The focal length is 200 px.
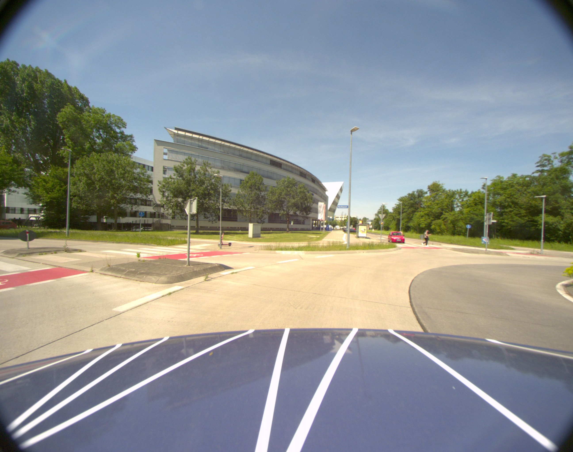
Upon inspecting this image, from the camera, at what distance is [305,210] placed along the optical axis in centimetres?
3900

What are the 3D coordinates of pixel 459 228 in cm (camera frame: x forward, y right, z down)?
(4696, 4023, 8)

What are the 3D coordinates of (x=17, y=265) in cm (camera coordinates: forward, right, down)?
(801, -1076, 149)

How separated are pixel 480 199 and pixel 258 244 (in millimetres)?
44050

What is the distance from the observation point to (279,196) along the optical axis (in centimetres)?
3708

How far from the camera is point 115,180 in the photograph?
110ft

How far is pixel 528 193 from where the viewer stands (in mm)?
33099

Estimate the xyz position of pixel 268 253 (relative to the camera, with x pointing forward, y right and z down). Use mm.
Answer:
(12648, -1237, 1567)

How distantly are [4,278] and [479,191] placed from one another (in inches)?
2582

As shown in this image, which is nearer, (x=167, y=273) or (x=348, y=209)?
(x=167, y=273)

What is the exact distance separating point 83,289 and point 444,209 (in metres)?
70.6

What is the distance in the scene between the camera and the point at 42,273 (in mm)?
6903

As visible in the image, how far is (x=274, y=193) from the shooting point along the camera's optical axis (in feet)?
133

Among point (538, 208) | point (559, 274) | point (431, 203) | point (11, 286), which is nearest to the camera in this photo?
point (11, 286)

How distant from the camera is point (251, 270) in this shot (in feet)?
25.8

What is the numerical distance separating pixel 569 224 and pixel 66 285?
44356 mm

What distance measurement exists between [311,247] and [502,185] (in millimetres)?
44567

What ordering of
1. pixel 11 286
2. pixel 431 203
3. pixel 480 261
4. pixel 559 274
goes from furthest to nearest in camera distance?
pixel 431 203 → pixel 480 261 → pixel 559 274 → pixel 11 286

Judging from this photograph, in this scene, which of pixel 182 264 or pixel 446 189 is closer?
pixel 182 264

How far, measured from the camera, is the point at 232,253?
12923 millimetres

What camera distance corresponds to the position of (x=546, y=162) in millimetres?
36664

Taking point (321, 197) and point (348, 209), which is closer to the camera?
point (348, 209)

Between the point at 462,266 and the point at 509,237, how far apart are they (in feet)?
121
